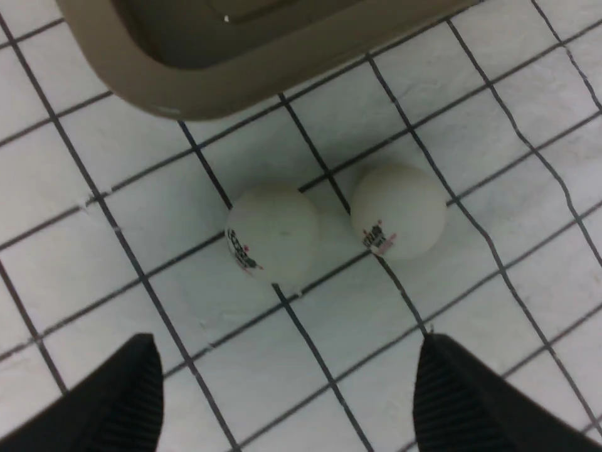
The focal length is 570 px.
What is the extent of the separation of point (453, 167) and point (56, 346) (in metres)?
0.20

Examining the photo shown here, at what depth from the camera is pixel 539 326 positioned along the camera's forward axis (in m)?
0.27

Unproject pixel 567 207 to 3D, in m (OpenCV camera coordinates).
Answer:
(0.130, -0.009, 0.285)

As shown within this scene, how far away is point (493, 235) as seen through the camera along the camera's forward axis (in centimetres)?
27.5

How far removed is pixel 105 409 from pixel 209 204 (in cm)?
17.5

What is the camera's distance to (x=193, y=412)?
0.767 ft

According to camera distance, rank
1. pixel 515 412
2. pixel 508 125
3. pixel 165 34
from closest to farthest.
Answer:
pixel 515 412, pixel 165 34, pixel 508 125

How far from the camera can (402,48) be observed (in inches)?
11.32

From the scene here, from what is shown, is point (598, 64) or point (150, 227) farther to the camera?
point (598, 64)

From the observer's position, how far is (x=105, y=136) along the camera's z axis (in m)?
0.25

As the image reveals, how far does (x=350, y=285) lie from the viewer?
0.26m

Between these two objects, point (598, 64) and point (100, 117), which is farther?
point (598, 64)

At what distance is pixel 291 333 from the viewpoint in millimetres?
248

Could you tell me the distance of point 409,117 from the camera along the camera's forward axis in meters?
0.28

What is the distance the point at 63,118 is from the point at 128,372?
189 millimetres

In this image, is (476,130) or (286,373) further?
(476,130)

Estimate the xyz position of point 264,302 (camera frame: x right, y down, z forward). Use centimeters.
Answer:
(-1.6, 3.4, 24.9)

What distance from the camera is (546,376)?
0.27 metres

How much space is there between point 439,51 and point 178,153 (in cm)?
14.1

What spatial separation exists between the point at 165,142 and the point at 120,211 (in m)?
0.04

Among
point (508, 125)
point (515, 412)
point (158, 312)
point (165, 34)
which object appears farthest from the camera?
point (508, 125)

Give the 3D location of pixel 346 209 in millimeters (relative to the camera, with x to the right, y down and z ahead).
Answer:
(21, -8, 265)

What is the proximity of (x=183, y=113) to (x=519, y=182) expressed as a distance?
18.3 centimetres
